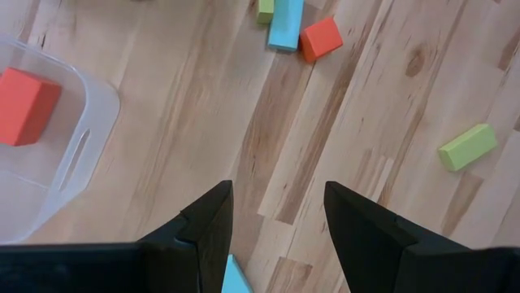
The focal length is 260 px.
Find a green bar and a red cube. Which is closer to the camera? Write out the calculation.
Green bar: at (468, 146), depth ≈ 30.4 cm
Red cube: at (320, 38), depth ≈ 25.2 cm
Compare the depths: 25.2 < 30.4
Answer: red cube
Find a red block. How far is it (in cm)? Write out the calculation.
Position in the image: (26, 103)
Edges: (30, 72), (30, 143)
Size in the image = 143 − 72 = 71 px
Real size ≈ 6.6 cm
Distance = focal length × real size / size in the image = 260 × 6.6 / 71 = 24.2 cm
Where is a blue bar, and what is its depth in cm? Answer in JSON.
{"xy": [286, 23], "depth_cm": 26.1}
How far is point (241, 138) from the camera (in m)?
0.284
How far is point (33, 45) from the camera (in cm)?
24.6
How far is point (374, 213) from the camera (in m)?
0.076
